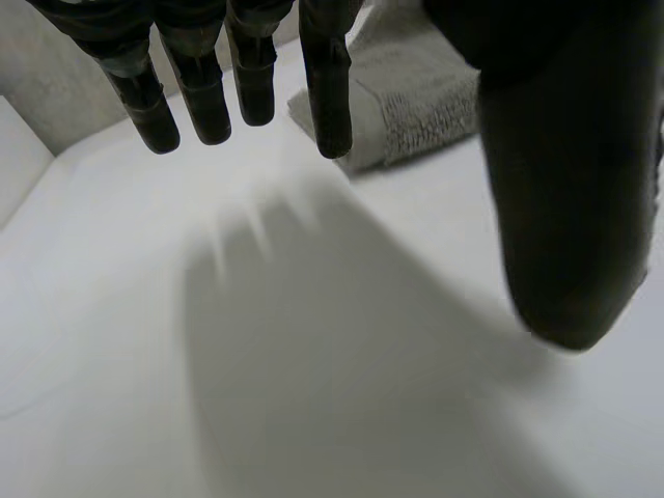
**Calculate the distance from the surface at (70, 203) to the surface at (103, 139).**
Roughly 6.7 in.

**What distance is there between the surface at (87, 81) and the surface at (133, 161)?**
Roughly 8.4 in.

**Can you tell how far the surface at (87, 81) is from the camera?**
Roughly 22.2 in.

